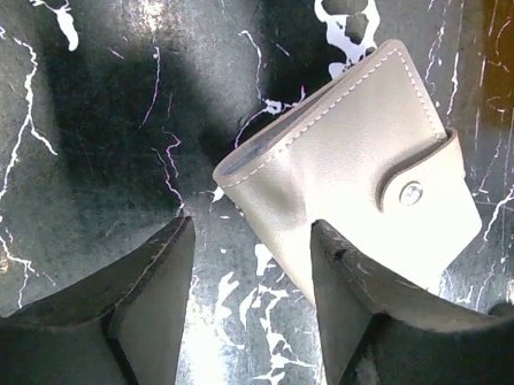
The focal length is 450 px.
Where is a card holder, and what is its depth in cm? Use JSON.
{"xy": [362, 158], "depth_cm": 15.6}
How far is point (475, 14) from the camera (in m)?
0.174
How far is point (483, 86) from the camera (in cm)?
18.9
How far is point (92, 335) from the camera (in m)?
0.060
